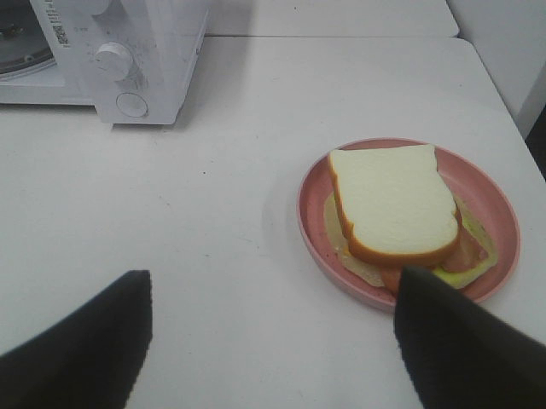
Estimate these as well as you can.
- What's the forward offset of the round pink plate at (495,205) from the fingertips along the tool axis?
- 28.7 cm
- What is the projected distance from the fingertips to the sandwich at (392,205) along the approach direction?
- 25.1 cm
- In this wrist-cam shot, is the round pink plate at (495,205) on the left or the right side of the fingers?
- right
- How far to the side of the end effector does the sandwich at (392,205) lie?
- right: 11.3 cm
